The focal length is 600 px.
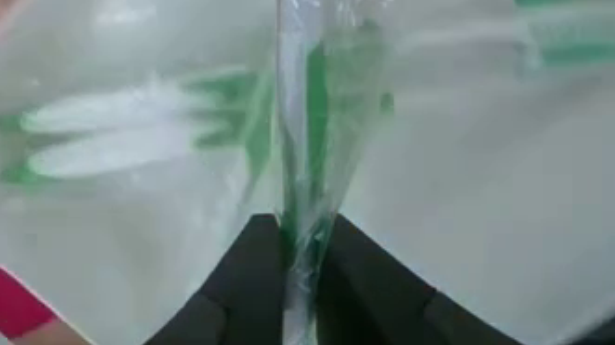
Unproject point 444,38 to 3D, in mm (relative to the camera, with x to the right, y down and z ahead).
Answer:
(41, -41, 184)

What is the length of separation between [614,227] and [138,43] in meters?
0.17

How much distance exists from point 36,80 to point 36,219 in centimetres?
5.2

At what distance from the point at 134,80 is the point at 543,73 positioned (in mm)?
129

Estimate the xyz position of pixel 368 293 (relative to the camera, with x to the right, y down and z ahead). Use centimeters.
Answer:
(0.7, 1.5, 7.6)

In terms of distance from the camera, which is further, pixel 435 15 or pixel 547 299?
pixel 547 299

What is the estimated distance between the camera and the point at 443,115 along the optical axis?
0.19 m

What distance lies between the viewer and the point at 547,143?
0.21m

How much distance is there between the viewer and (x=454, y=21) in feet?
0.60

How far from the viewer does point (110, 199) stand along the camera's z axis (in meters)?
0.20

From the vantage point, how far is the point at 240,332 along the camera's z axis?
65mm

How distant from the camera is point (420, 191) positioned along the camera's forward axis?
0.660 ft

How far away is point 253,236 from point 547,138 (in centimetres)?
14.3

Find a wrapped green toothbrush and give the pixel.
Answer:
[311,67]

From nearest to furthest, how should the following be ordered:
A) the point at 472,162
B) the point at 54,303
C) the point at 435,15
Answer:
the point at 435,15 → the point at 472,162 → the point at 54,303

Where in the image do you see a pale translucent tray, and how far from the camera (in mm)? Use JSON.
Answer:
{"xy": [543, 216], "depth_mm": 215}

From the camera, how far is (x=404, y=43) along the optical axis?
18.1 centimetres

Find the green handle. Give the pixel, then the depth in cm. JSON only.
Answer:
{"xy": [296, 234], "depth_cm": 9.6}

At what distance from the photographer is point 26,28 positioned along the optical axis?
0.18 m

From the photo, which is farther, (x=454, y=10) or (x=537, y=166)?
(x=537, y=166)
